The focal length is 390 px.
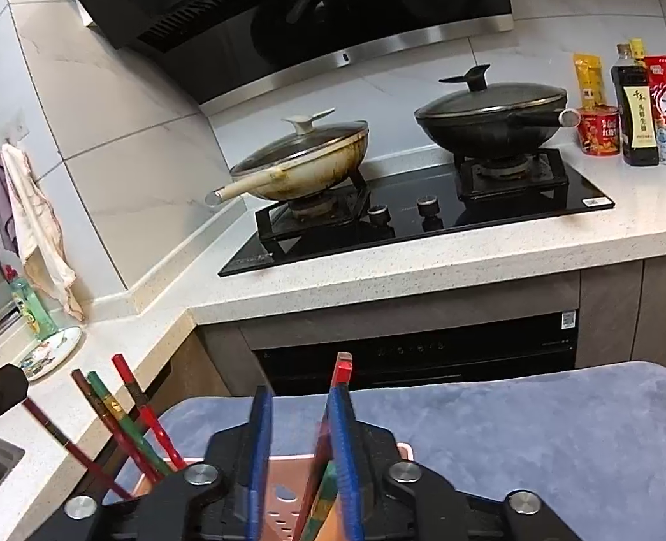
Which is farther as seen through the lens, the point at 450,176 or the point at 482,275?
the point at 450,176

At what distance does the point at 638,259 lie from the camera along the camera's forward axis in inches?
18.18

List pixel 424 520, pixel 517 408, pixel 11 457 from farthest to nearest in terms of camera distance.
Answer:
pixel 11 457 → pixel 517 408 → pixel 424 520

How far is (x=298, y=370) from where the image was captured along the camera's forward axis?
0.730 meters

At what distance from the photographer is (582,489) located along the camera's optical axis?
0.827 feet

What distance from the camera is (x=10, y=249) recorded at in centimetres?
67.1

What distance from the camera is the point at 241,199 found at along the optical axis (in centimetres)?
121.4

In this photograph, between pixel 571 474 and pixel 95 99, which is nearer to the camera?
pixel 571 474

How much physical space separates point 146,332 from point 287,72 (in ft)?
2.399

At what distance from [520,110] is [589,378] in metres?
0.427

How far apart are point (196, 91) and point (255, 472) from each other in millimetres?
1120

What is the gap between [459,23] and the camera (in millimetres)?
790

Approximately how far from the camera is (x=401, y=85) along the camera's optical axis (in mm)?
965

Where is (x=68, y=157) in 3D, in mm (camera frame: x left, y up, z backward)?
(505, 233, -621)

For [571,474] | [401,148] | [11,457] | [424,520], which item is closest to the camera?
[424,520]

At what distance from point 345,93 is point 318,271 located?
1.978ft

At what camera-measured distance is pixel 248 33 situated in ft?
2.727

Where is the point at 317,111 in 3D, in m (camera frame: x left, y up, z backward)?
(0.038, 0.448, -1.048)

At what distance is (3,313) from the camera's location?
79.2 cm

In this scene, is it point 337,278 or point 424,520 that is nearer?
point 424,520

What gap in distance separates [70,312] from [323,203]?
0.642 m

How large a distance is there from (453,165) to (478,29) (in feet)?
1.208

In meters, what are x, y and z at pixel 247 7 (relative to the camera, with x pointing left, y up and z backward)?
(0.183, 0.622, -0.765)
